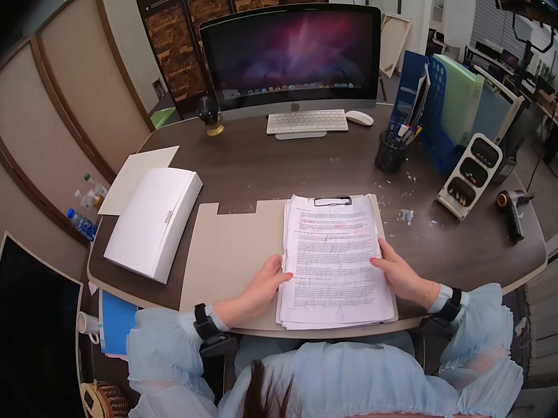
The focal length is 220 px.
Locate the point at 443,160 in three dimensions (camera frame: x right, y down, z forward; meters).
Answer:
(0.508, -0.151, 0.510)

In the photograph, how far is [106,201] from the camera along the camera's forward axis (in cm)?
62.8

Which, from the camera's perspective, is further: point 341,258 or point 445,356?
point 341,258

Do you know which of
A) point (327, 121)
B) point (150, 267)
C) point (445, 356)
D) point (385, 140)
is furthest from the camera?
point (327, 121)

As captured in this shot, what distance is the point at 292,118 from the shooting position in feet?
2.353

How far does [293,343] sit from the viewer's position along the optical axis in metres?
0.479

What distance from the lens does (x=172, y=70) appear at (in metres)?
1.743

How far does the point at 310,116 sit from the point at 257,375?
29.61 inches

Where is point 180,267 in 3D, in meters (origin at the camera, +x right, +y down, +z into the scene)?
(-0.247, 0.145, 0.481)

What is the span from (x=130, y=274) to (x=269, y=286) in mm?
391

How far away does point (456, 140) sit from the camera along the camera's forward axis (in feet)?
1.395

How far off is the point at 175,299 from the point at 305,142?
594mm

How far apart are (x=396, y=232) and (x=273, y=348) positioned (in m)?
0.424

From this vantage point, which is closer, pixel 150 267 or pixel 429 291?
pixel 429 291

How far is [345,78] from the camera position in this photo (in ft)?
3.155

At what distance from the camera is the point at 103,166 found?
38.72 inches

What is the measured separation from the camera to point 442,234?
42.2cm

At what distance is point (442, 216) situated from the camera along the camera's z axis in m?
0.453

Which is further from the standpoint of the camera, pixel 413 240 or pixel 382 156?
pixel 382 156

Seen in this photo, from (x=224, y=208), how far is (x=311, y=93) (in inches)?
32.17

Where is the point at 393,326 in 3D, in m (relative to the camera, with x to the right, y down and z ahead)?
(0.233, 0.247, 0.350)

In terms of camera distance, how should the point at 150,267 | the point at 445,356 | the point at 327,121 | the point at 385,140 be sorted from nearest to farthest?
1. the point at 445,356
2. the point at 150,267
3. the point at 385,140
4. the point at 327,121

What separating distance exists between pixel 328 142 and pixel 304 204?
27.3cm
